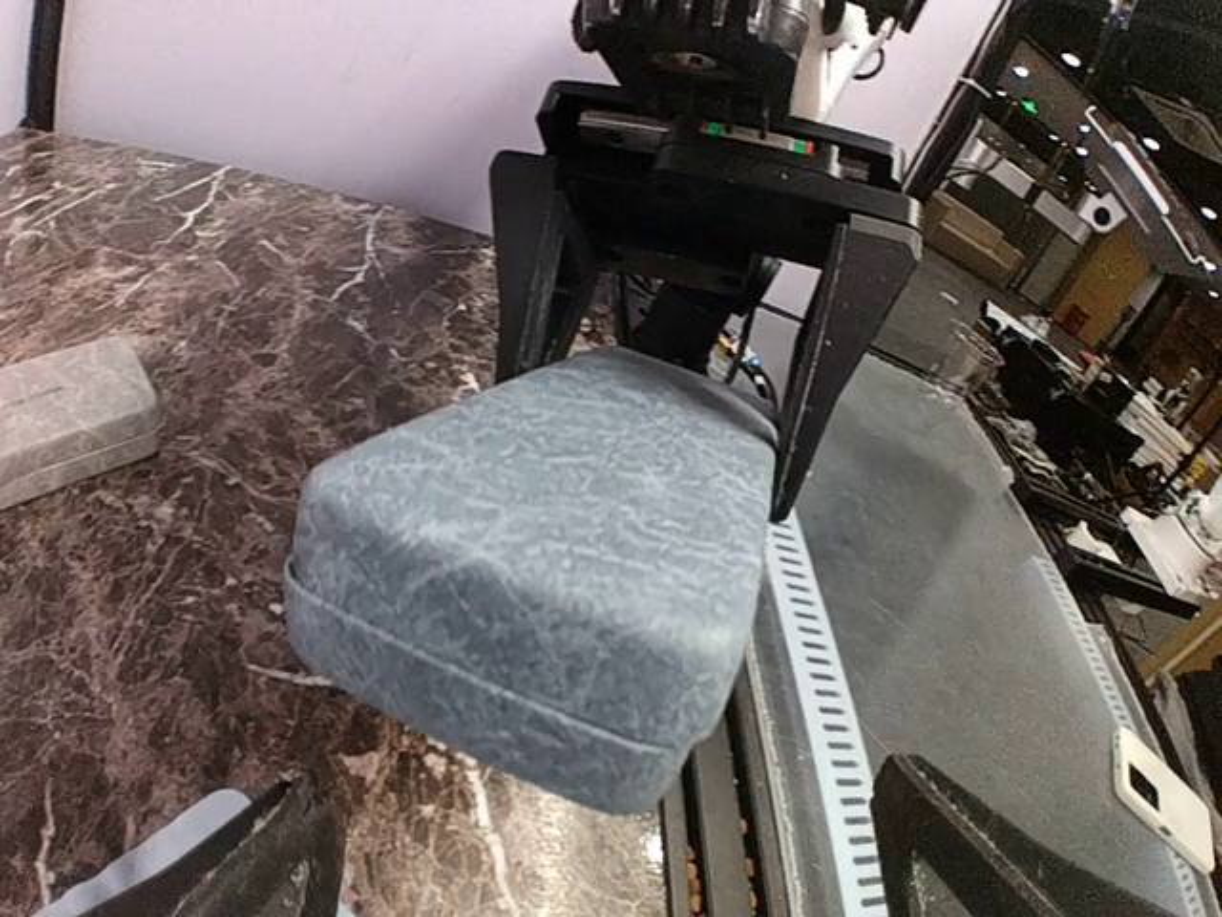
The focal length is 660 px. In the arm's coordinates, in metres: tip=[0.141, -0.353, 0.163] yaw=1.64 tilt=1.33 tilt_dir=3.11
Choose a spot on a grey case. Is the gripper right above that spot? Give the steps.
Grey case: pixel (524, 572)
Spot straight below the gripper: (610, 808)
Error right in the image ≈ -0.025 m
Error up in the image ≈ 0.013 m
Image right, in the arm's axes = (cos(yaw), sin(yaw)) = (cos(1.64), sin(1.64)) = (-0.069, 0.998)
Image up, in the arm's axes = (-sin(yaw), cos(yaw)) = (-0.998, -0.069)
Move = error right · image right + error up · image up = -0.025 · (-0.069, 0.998) + 0.013 · (-0.998, -0.069) = (-0.011, -0.026) m
Goal = tip + move = (0.141, -0.353) + (-0.011, -0.026) = (0.130, -0.379) m
Length of the move = √((-0.011)² + (-0.026)²) = 0.028 m
Lined up (within 0.02 m)? 0.028 ≥ 0.02, so no
